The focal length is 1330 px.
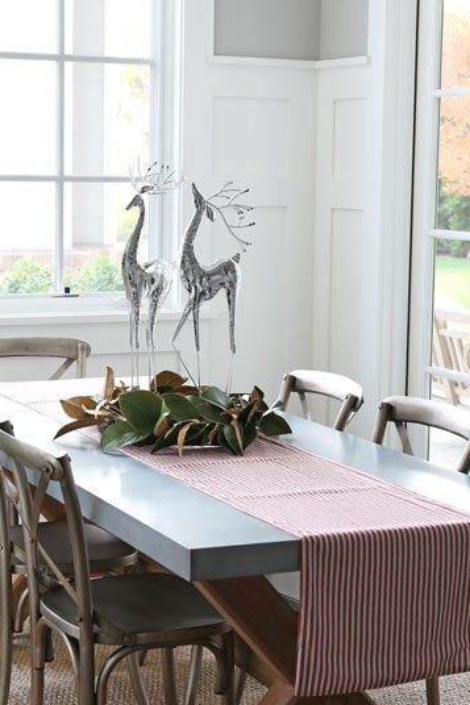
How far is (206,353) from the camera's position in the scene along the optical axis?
560 cm

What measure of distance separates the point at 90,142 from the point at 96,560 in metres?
2.33

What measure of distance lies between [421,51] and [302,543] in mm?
3148

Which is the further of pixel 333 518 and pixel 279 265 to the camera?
pixel 279 265

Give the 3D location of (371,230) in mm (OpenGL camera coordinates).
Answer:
(552, 492, -5363)

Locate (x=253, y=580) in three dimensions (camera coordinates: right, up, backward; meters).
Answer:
(0.04, -0.46, -2.70)

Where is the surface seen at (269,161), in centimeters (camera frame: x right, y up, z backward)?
(15, 83, -571)

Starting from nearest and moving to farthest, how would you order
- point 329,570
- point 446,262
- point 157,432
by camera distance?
point 329,570, point 157,432, point 446,262

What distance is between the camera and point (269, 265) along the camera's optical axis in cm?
576

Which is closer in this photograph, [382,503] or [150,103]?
[382,503]

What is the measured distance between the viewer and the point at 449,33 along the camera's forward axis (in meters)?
5.09

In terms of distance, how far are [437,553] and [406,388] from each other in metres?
2.73

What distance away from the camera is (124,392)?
342 centimetres

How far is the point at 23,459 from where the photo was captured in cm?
295

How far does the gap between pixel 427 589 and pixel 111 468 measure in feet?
2.76

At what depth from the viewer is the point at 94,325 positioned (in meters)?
5.33

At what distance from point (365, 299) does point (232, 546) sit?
304 cm

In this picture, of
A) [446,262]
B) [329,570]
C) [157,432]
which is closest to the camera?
[329,570]

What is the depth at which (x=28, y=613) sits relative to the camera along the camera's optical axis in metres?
3.97

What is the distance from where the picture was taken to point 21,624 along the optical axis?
12.7 feet

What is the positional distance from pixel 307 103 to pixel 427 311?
3.70 feet

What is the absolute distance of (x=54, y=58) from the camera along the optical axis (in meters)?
5.29
